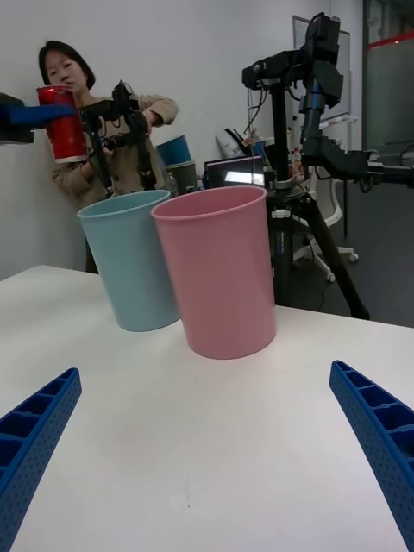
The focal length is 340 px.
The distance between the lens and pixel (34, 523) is 32 centimeters.
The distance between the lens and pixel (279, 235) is 86 centimeters.
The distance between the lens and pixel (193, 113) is 231 centimeters.
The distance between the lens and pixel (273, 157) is 83 centimeters.
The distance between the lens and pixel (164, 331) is 59 centimeters.
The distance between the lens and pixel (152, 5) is 195 centimeters.
